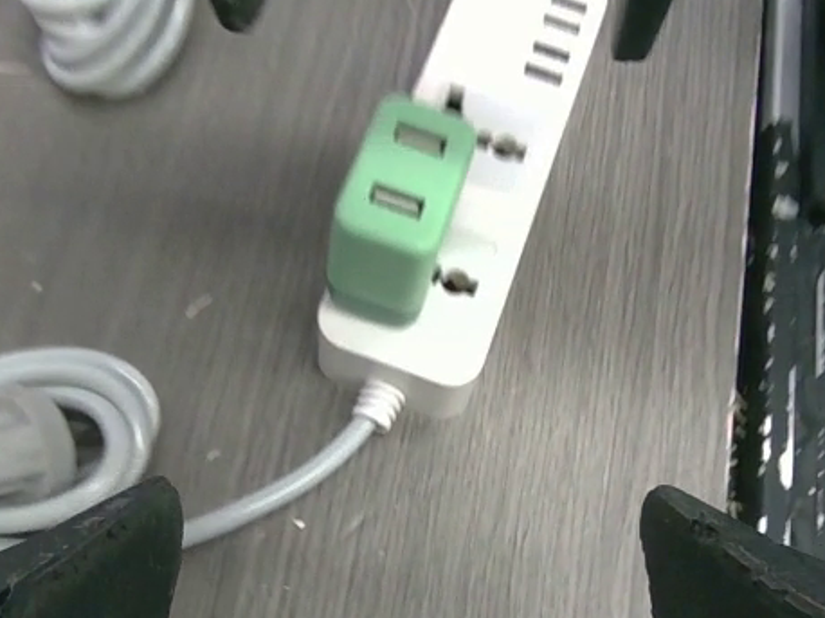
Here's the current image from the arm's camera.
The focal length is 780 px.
**How much space is there between your fingertips and the green plug?**
Approximately 7.5 cm.

